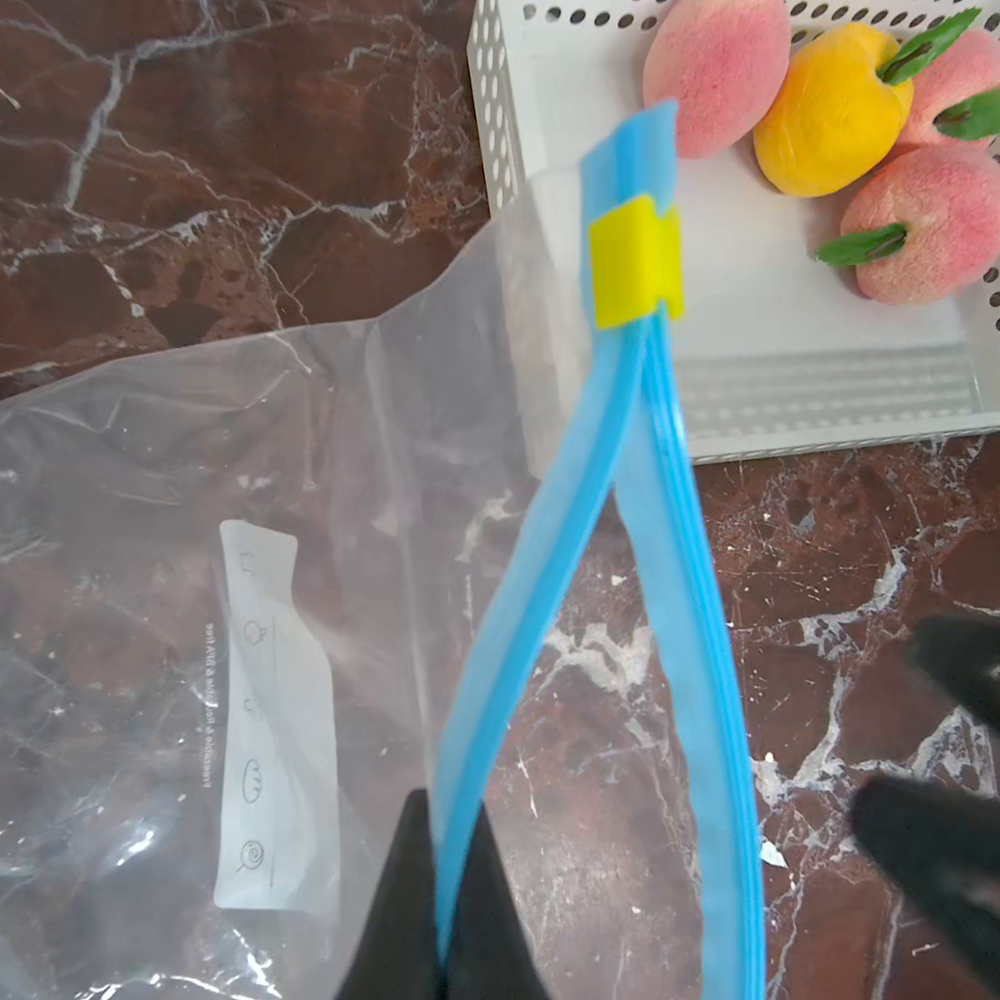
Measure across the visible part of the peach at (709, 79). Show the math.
Physical span ~ 6.9 cm
Edge pixels: (643, 79), (783, 79)
Span in the image = 783 - 643 = 140 px
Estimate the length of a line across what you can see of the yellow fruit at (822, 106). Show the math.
Physical span ~ 6.6 cm
Edge pixels: (782, 85), (893, 144)
Span in the image = sqrt((893 - 782)**2 + (144 - 85)**2) = 126 px
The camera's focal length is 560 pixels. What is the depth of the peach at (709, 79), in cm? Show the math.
Distance from the camera = focal length * physical span / span in the image = 560 * 6.9 / 140 = 27.6 cm
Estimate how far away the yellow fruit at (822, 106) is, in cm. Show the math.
Distance from the camera = focal length * physical span / span in the image = 560 * 6.6 / 126 = 29.3 cm
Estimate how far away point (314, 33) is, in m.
0.30
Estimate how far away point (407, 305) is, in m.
0.29
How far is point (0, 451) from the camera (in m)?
0.24
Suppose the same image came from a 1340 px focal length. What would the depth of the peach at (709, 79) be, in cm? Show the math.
Distance from the camera = focal length * physical span / span in the image = 1340 * 6.9 / 140 = 66.0 cm
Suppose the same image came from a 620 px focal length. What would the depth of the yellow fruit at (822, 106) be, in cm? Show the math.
Distance from the camera = focal length * physical span / span in the image = 620 * 6.6 / 126 = 32.5 cm
